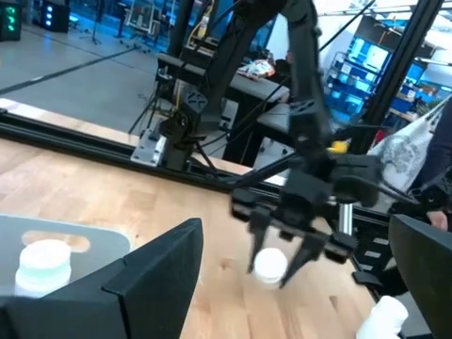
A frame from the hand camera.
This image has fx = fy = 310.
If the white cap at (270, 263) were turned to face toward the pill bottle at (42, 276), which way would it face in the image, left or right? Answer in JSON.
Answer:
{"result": "left"}
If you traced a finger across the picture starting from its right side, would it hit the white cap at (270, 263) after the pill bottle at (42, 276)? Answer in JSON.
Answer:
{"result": "no"}
